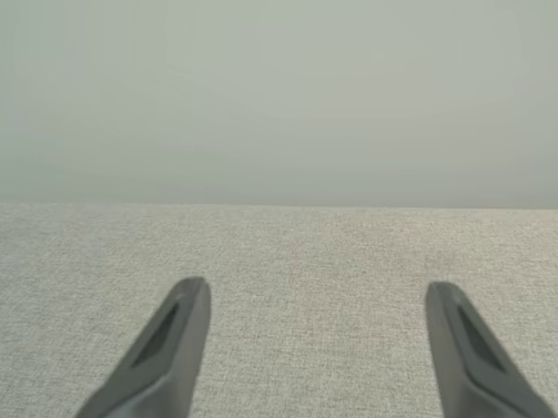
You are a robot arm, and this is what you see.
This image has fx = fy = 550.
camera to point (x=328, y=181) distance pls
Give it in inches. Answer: 27.0
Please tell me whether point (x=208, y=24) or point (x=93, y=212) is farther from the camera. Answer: point (x=208, y=24)
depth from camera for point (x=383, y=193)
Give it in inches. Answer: 26.7
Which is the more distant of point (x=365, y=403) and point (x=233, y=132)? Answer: point (x=233, y=132)
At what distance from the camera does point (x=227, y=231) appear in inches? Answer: 17.3
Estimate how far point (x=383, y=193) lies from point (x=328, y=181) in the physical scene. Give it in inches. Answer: 2.7
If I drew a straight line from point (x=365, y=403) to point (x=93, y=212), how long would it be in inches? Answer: 12.6
